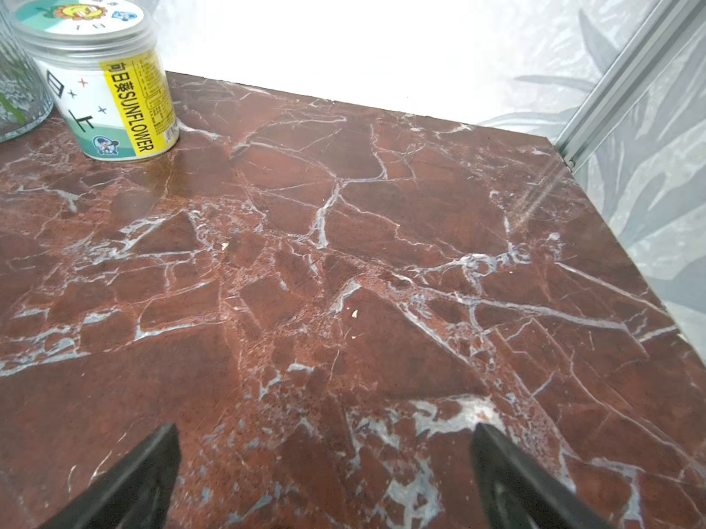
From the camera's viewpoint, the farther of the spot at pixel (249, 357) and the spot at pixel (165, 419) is the spot at pixel (249, 357).
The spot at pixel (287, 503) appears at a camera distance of 13.2 cm.
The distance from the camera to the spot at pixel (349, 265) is 22.0 cm.
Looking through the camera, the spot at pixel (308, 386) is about 16.4 cm away.
